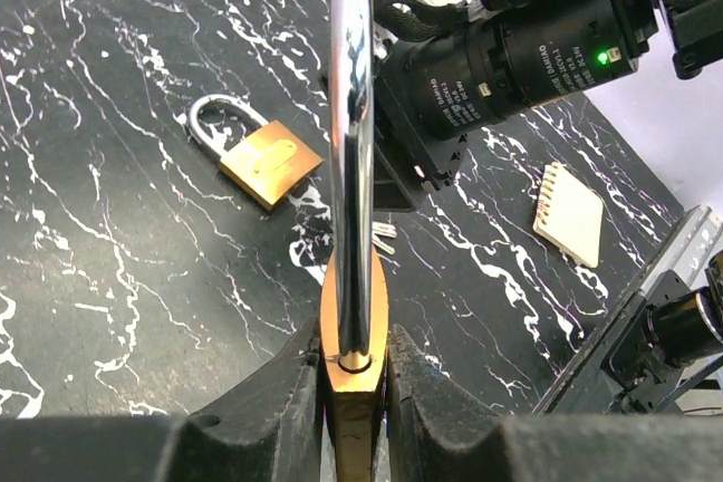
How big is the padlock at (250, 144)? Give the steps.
True size: about 9.9 cm
Edge pixels: (198, 99), (295, 184)
Apparent size = sqrt((295 - 198)^2 + (184 - 99)^2) = 129 px
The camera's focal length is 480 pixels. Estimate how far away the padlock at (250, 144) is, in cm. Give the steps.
Distance from the camera = focal length * true size / apparent size = 480 * 9.9 / 129 = 36.8 cm
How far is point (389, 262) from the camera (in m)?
0.387
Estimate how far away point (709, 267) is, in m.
0.428
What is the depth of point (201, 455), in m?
0.034
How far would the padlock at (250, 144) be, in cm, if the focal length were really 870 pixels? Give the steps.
Distance from the camera = focal length * true size / apparent size = 870 * 9.9 / 129 = 66.8 cm
